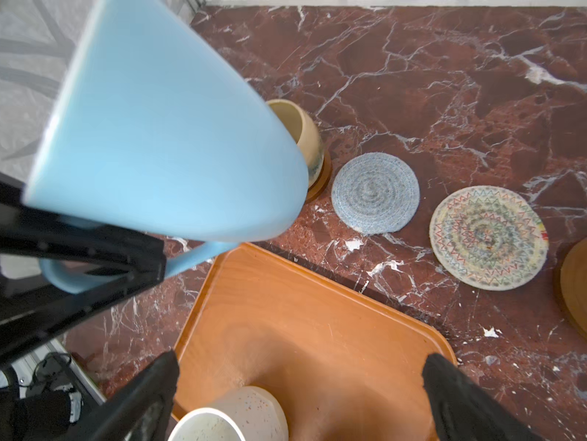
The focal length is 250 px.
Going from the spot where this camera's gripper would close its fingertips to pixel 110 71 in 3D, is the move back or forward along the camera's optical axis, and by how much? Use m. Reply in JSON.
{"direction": "back", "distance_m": 0.028}

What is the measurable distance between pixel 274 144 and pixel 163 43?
5.4 centimetres

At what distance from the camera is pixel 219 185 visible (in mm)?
99

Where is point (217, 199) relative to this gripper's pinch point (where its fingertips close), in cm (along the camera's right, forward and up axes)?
(-3.1, 0.7, 5.9)

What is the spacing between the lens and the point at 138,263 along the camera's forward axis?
119 millimetres

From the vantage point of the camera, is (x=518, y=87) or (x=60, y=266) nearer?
(x=60, y=266)

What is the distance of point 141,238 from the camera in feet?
0.400

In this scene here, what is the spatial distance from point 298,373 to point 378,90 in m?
0.375

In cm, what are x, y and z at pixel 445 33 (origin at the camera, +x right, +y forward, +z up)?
(22.0, 35.8, 25.3)

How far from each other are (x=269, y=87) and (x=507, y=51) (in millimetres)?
344

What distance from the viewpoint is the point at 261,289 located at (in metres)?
0.332

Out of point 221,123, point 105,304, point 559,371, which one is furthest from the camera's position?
point 559,371

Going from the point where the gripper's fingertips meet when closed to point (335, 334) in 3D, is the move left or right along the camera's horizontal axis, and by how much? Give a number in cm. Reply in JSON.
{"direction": "right", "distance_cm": 4.9}

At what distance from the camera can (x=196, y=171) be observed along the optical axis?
0.297 ft

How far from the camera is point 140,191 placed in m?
0.084

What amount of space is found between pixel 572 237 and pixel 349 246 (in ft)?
0.717

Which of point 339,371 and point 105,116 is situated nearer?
point 105,116

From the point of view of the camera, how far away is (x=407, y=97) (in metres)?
0.349

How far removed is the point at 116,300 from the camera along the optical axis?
0.383 feet

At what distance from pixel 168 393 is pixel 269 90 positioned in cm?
44.7

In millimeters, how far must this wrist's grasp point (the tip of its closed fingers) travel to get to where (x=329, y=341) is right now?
211

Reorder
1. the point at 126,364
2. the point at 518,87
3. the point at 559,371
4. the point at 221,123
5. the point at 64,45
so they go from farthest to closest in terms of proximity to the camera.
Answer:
the point at 64,45, the point at 126,364, the point at 518,87, the point at 559,371, the point at 221,123

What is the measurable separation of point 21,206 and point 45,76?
583 mm

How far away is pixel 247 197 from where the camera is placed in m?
0.111

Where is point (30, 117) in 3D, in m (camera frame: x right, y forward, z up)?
(-0.492, 0.471, 0.182)

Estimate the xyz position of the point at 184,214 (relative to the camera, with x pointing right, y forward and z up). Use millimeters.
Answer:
(-43, 98, 2)

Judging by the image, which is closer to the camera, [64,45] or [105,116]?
[105,116]
